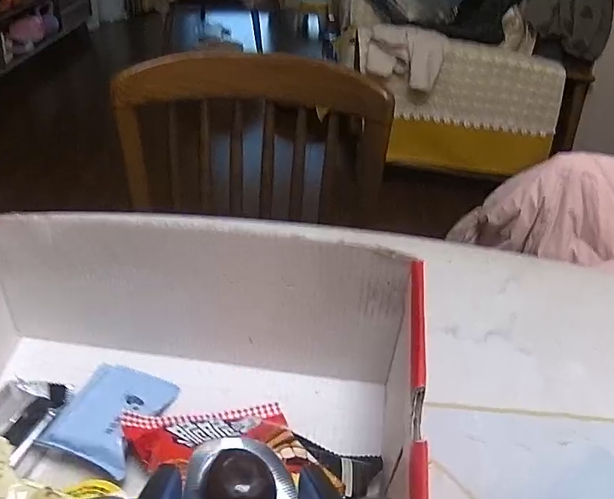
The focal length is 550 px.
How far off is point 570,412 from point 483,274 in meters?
0.154

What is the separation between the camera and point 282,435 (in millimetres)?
271

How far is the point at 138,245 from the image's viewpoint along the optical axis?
32.6 centimetres

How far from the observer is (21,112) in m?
2.656

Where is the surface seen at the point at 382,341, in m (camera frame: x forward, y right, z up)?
(0.343, 0.048, -0.057)

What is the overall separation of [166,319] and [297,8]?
4214 millimetres

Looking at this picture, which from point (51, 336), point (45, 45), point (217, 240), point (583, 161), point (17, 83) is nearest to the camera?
point (217, 240)

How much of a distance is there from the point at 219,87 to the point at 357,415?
0.661 meters

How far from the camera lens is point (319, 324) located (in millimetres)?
343

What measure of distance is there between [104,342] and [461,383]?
256mm

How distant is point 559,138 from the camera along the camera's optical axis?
1844 millimetres

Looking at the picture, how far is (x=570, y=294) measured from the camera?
46.6 centimetres

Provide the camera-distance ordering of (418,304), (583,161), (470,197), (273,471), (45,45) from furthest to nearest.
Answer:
1. (45,45)
2. (470,197)
3. (583,161)
4. (418,304)
5. (273,471)

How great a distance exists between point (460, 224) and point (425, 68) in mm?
1054

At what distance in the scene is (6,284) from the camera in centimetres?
34.8

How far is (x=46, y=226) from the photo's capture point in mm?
322

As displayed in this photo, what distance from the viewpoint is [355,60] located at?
182.2 centimetres

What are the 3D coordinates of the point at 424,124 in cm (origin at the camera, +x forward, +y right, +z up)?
(185.6, 40.5, 43.4)

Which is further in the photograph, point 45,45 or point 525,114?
point 45,45

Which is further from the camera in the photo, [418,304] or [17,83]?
[17,83]

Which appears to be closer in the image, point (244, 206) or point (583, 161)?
point (583, 161)

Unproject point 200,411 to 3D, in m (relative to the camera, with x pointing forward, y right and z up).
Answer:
(0.338, -0.067, -0.102)

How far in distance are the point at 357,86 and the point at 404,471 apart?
698 millimetres
